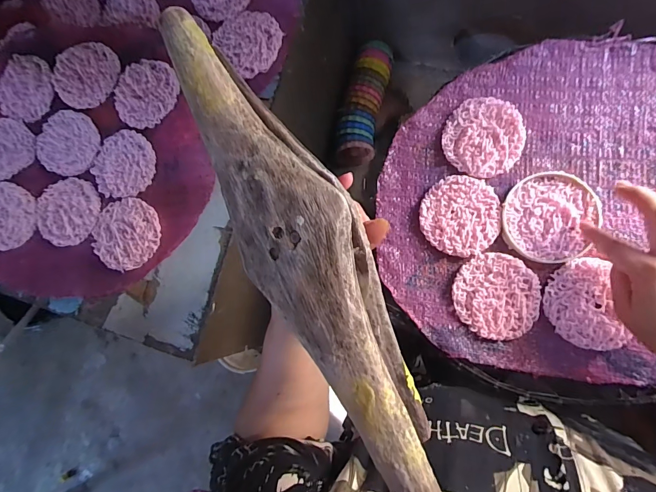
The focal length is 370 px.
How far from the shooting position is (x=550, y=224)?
13.71 inches

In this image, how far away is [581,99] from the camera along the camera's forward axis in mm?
366

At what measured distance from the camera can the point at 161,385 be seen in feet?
4.68

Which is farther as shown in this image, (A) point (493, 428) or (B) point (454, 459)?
(A) point (493, 428)

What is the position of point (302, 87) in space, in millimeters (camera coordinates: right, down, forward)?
(-31, -197, 462)

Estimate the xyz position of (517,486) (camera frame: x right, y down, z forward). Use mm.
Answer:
(126, 160, 237)

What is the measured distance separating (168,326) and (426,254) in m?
0.28

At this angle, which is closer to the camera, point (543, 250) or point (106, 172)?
point (543, 250)

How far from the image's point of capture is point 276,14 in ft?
1.36

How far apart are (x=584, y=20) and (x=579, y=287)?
1.195 ft

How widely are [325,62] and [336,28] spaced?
50 mm

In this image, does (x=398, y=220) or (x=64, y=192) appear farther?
(x=64, y=192)

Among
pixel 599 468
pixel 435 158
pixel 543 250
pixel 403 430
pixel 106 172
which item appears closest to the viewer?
pixel 403 430

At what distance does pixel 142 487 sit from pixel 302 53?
1.58m

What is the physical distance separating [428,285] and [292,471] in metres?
0.21

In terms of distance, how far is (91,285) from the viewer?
0.41m

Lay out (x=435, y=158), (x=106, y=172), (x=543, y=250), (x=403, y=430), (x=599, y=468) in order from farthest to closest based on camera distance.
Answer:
(x=106, y=172) > (x=435, y=158) > (x=543, y=250) > (x=599, y=468) > (x=403, y=430)

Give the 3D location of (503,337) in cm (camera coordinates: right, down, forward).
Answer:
(16.6, 8.6, 33.8)

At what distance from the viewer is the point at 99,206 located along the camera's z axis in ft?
1.41

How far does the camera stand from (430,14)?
0.54 metres

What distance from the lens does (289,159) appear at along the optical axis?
0.662ft

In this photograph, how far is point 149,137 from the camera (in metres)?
0.43

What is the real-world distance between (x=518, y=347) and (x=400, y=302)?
0.385ft
